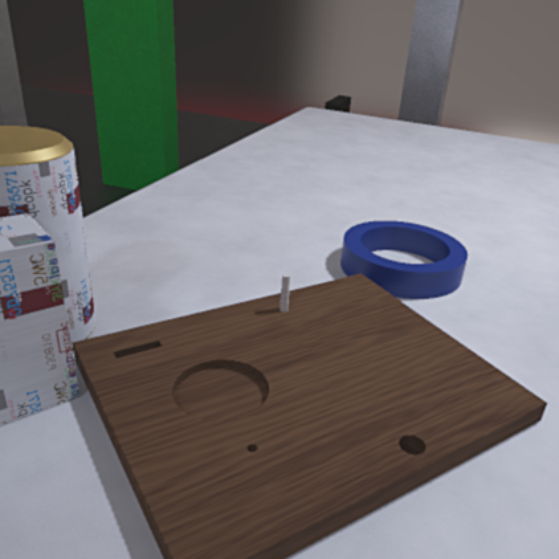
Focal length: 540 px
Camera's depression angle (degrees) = 28
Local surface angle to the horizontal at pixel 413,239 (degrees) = 90
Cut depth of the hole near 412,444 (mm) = 10
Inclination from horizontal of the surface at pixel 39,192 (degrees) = 90
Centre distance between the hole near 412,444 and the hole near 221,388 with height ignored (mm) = 104
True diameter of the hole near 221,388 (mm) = 51
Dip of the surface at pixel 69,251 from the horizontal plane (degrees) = 90
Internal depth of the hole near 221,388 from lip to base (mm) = 6
